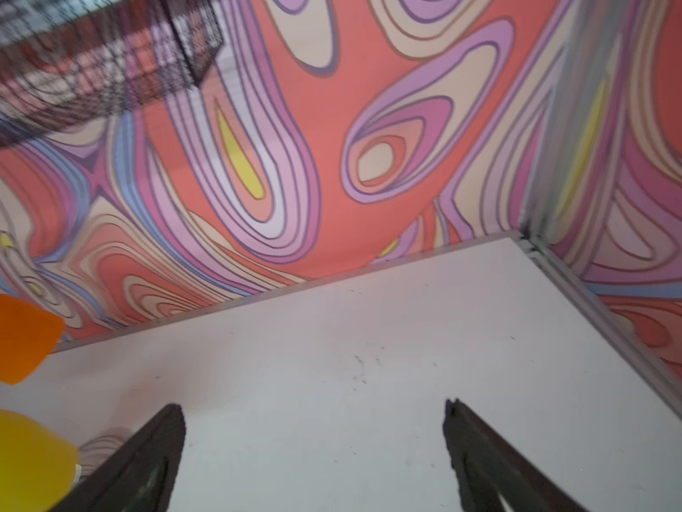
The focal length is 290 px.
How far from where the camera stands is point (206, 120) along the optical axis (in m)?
0.383

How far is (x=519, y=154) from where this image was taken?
0.486 meters

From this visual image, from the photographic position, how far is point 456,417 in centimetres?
9.2

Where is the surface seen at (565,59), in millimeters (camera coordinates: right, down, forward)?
(286, -236, 406)

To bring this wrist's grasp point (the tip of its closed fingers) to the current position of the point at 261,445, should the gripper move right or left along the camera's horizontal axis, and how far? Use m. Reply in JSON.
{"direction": "left", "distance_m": 0.093}

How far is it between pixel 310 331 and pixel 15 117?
1.649ft

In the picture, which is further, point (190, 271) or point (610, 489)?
point (190, 271)

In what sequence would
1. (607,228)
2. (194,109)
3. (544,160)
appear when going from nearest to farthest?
(194,109) → (607,228) → (544,160)

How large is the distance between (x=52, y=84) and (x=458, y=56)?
520 mm

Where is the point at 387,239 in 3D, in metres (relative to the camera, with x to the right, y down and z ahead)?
(0.082, -0.029, 0.549)

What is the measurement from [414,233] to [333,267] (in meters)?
0.164

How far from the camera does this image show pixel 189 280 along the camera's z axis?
540 mm

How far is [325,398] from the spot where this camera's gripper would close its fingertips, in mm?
331

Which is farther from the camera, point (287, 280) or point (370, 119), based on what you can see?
point (287, 280)

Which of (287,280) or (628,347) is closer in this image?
(628,347)

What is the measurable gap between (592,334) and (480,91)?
33.0cm

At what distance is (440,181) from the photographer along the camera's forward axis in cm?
49.5

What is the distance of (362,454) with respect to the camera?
13.56 inches

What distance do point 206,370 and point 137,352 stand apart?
0.172 metres

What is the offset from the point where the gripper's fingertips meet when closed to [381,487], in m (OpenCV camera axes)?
(0.054, 0.186, 0.227)

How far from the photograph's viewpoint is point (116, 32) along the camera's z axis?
11.99 inches

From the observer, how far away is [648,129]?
0.362 meters

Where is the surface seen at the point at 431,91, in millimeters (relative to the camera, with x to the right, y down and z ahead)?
(121, -210, 409)

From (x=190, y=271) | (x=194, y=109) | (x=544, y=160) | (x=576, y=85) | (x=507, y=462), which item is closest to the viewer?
(x=507, y=462)

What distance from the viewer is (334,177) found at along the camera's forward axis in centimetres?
46.2

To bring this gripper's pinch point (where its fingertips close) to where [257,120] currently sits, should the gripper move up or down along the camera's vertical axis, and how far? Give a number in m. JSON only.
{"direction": "up", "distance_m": 0.230}

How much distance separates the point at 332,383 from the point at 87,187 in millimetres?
469
